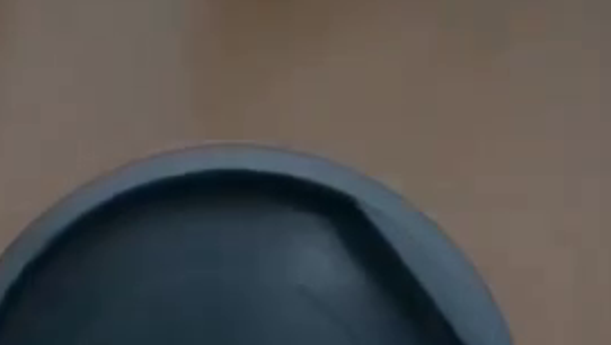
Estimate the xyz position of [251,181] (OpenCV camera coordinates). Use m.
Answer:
(-0.007, 0.001, 0.091)

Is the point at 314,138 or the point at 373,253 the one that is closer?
the point at 373,253

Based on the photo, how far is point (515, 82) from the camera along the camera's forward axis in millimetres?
220

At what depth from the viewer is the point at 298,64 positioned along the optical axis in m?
0.197

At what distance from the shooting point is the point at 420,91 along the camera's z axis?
0.208m

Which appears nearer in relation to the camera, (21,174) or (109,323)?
(109,323)

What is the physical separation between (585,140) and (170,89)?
118 mm

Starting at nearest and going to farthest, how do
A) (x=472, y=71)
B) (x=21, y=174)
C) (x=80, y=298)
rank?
(x=80, y=298) < (x=21, y=174) < (x=472, y=71)

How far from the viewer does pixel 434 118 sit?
0.209m

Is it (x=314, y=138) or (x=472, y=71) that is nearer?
(x=314, y=138)

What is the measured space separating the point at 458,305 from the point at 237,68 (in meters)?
0.114

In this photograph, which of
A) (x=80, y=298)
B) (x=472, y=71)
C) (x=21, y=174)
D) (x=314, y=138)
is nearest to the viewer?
(x=80, y=298)

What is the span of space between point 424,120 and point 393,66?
17mm

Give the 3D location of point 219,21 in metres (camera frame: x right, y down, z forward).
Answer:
(-0.022, -0.038, 0.191)

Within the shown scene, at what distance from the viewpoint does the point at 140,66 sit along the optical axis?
0.181 metres

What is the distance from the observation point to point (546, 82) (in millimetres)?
223

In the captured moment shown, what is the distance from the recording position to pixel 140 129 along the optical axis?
17.8 cm

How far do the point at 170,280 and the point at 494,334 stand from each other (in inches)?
1.54

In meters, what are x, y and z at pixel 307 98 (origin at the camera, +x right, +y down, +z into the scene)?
(0.000, -0.019, 0.196)

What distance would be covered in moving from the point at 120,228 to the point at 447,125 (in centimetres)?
13.6

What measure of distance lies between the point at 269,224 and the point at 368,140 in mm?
110

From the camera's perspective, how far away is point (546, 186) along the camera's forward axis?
0.218m

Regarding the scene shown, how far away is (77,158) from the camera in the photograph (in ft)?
0.559
